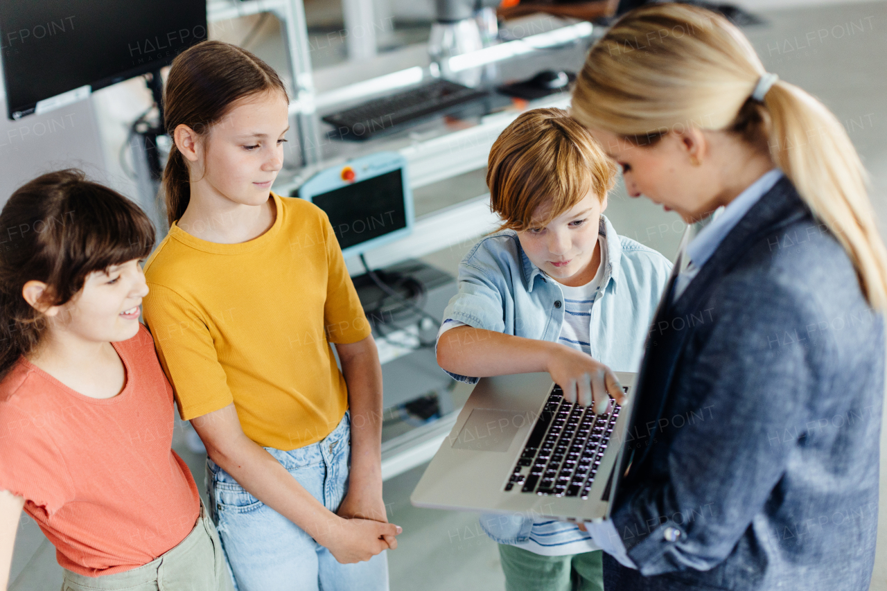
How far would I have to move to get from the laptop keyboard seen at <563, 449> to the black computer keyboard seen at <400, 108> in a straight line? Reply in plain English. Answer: roughly 1.23 meters
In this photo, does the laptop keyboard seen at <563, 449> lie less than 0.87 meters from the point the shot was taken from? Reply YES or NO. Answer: NO
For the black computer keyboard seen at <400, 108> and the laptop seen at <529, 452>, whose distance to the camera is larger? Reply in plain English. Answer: It would be the black computer keyboard.
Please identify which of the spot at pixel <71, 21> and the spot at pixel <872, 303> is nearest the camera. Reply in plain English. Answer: The spot at pixel <872, 303> is in front.
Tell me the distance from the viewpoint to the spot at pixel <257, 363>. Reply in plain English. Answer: Roughly 1.43 meters.
